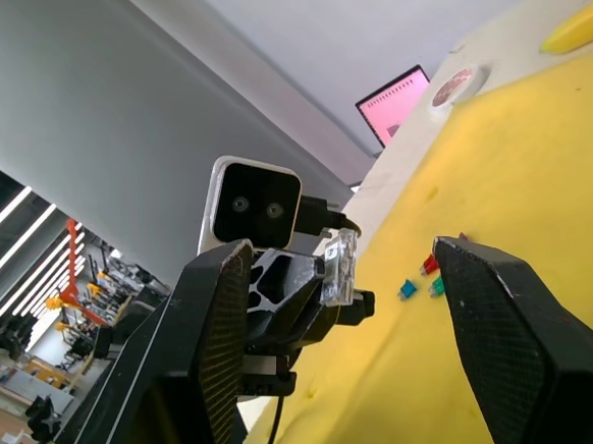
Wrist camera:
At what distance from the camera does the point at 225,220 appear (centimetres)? It's about 20.8 cm away.
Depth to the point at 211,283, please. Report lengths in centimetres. I'd say 7.3 cm.
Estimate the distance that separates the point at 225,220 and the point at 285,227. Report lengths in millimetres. Estimated: 32 mm.
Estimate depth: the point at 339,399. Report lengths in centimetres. I'd say 36.8 cm.
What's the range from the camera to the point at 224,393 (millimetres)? It's about 72 mm away.
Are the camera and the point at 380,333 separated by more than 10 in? yep
